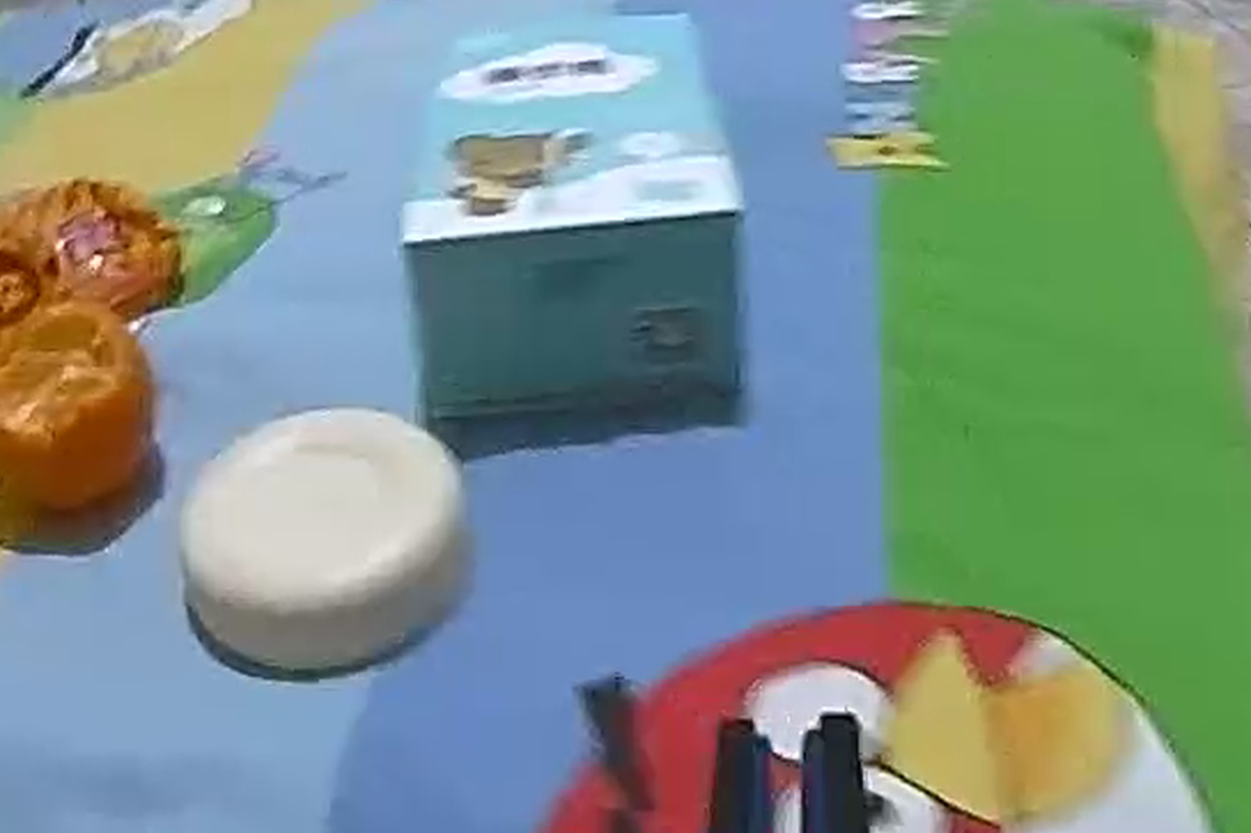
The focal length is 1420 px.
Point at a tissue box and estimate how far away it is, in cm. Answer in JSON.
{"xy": [572, 214], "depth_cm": 28.4}
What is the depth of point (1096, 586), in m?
0.266
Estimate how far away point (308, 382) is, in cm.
31.7
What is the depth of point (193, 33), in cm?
46.5
